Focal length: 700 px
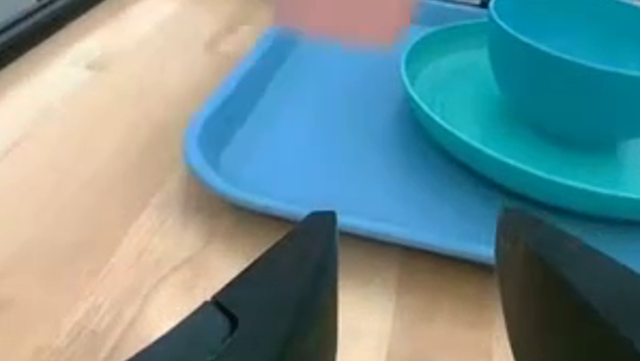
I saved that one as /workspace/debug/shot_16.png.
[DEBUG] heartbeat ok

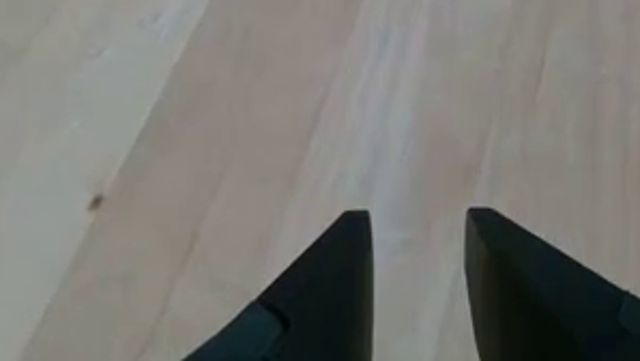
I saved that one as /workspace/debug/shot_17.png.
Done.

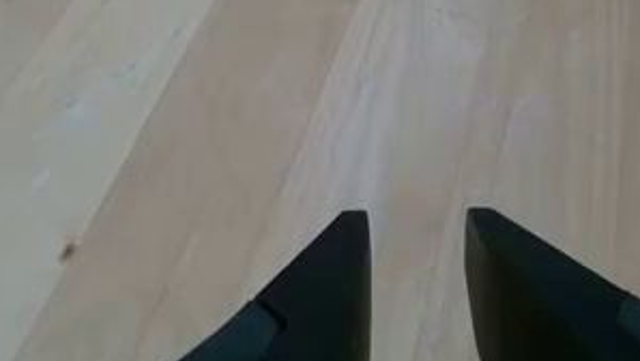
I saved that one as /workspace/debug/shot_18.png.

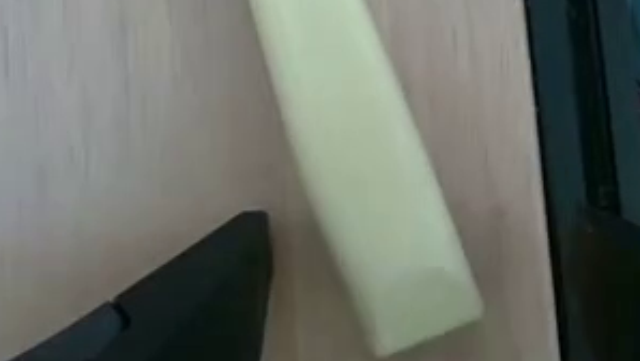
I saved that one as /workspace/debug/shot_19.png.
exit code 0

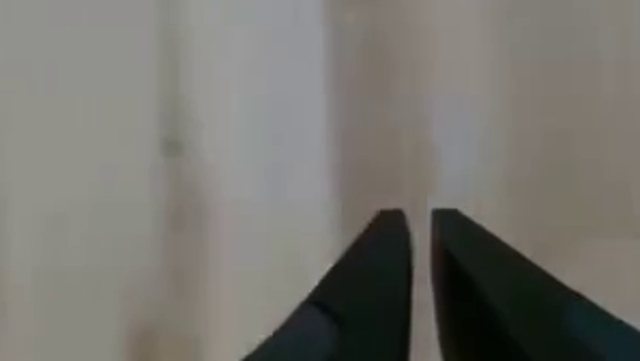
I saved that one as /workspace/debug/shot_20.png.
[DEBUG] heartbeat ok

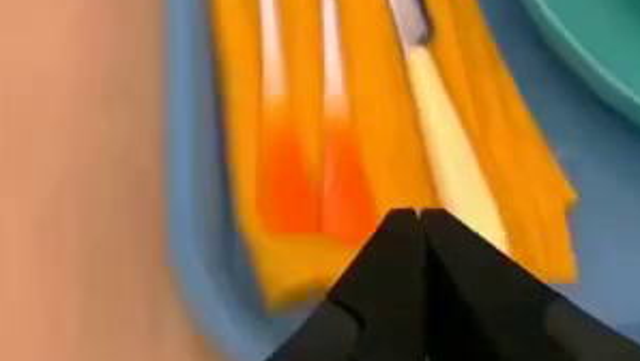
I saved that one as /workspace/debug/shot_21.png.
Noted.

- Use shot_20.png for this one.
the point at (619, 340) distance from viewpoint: 6.5 cm
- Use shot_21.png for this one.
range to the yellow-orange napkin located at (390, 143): 27.0 cm
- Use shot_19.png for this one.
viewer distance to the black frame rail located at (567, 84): 12.1 cm
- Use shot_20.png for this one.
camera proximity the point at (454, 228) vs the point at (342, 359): the point at (342, 359)
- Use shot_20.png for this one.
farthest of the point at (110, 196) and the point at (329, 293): the point at (110, 196)
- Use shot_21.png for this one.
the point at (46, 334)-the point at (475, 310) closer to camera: the point at (475, 310)
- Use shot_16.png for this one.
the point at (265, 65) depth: 51.8 cm
